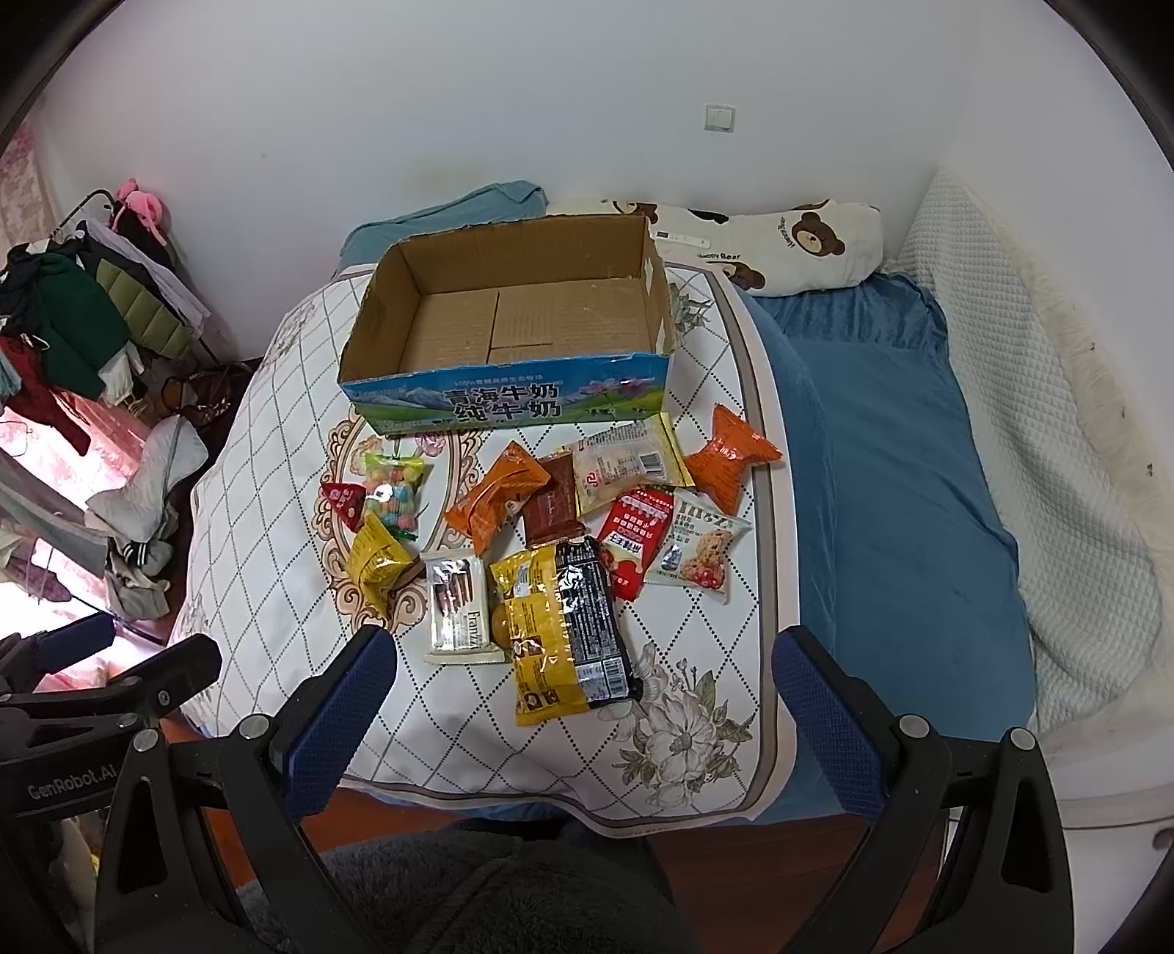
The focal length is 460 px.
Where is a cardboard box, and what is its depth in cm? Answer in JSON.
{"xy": [536, 319], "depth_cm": 55.4}
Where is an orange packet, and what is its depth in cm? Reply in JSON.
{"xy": [735, 445], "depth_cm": 44.0}
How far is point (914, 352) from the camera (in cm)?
90.5
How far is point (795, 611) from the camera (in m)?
0.42
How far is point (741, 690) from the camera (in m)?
0.40
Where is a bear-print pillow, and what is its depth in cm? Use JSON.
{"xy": [829, 243], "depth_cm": 94.6}
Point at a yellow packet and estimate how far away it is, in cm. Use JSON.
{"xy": [376, 561], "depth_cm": 41.7}
